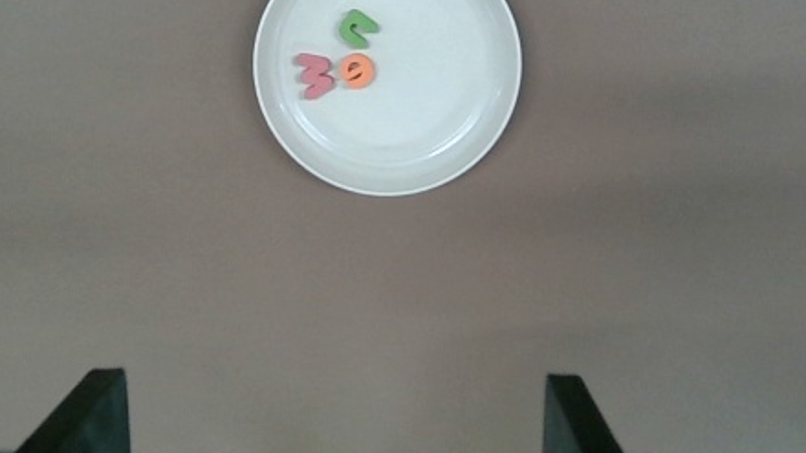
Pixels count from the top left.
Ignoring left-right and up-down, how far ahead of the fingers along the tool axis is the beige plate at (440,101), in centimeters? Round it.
around 40 cm
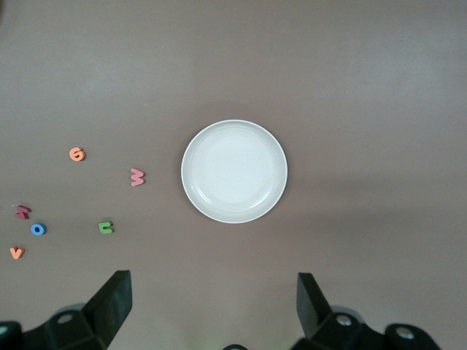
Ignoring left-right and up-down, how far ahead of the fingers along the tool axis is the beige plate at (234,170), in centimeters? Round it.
around 39 cm
